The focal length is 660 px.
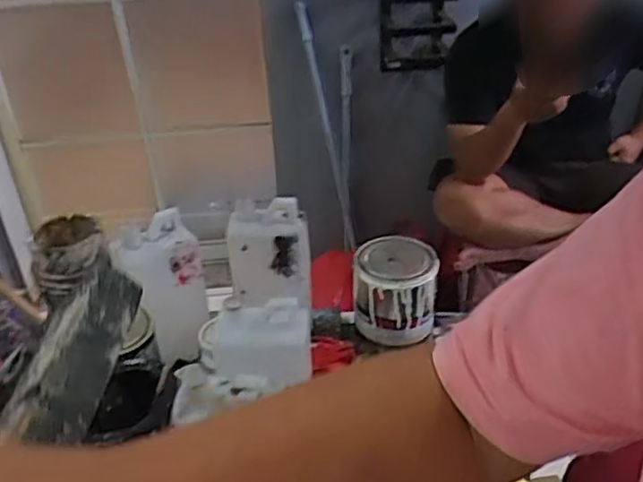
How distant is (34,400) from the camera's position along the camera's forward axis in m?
0.339

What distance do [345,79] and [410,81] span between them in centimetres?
40.1

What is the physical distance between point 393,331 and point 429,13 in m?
1.613

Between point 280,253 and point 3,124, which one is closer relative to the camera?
point 280,253

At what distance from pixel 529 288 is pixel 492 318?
2.6 centimetres

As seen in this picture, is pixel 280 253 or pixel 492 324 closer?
pixel 492 324

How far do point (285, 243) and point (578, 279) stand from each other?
1.697ft

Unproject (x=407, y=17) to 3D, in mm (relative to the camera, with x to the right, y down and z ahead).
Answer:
(273, -706, 2102)

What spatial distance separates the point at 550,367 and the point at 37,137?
8.434 ft

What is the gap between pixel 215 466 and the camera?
0.304 metres

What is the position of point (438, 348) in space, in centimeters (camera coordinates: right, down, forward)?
(6.8, 6.3, 38.8)

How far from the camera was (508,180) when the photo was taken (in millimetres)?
1646

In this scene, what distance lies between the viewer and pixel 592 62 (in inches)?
61.13

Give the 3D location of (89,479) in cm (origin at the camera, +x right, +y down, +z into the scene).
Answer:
(-9.9, 10.1, 28.3)

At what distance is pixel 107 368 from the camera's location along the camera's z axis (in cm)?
39.5

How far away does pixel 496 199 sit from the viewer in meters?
1.664

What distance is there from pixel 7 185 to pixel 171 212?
2.019 meters

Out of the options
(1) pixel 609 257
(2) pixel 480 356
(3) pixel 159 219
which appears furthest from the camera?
(3) pixel 159 219

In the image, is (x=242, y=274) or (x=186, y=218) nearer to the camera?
(x=242, y=274)

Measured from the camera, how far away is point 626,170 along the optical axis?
188.4 cm

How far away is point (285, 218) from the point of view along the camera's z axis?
2.758 ft

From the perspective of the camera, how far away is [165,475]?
0.297 m

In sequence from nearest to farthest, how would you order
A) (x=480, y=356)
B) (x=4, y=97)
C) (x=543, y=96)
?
(x=480, y=356), (x=543, y=96), (x=4, y=97)
